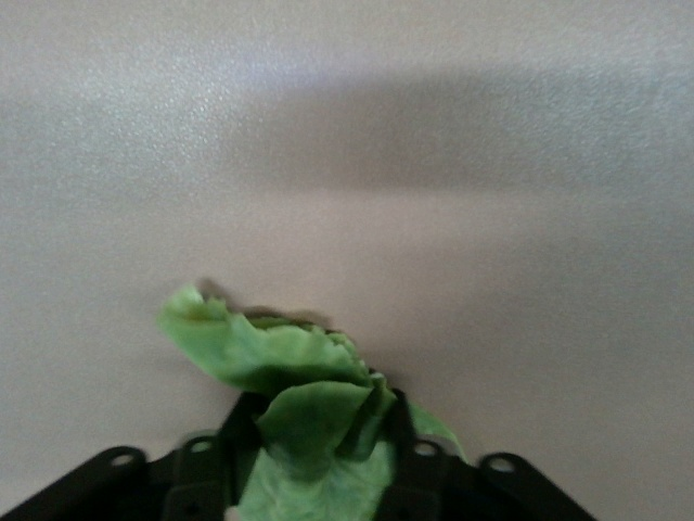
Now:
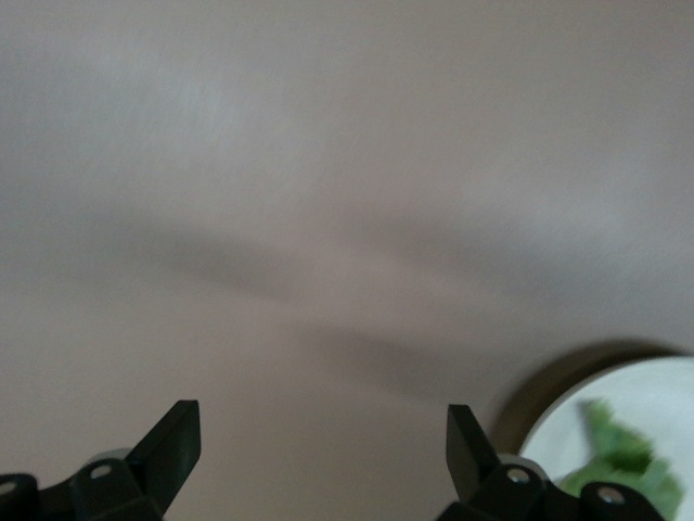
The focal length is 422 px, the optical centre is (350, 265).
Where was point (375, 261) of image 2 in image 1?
[537, 96]
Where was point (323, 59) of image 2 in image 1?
out of view
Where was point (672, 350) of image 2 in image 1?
out of view
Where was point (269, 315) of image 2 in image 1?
[346, 288]
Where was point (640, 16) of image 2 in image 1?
out of view
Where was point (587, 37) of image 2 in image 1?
out of view
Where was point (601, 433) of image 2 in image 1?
out of view
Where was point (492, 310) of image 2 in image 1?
out of view
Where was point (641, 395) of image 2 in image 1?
out of view
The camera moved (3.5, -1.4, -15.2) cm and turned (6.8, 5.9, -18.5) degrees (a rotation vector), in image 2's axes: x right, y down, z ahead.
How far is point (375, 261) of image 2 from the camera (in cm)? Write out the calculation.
Match in image 1: (537, 96)
Lens distortion: small
Without the rotation = (537, 96) rotated by (-6.8, -5.9, 18.5) degrees = (515, 212)
Parallax in x = 515 - 375 = 140 px
Pixels from centre = 515 - 350 = 165 px
Depth = (focal length · move right - pixels from centre · move ahead) / parallax = (422 · 3.5 - 165 · (-15.2)) / 140 = (1477 - (-2508)) / 140 = 3985 / 140 = 28.5 cm
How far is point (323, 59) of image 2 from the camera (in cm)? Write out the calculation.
Match in image 1: out of view, so can't triangulate
Depth ≈ 25.6 cm
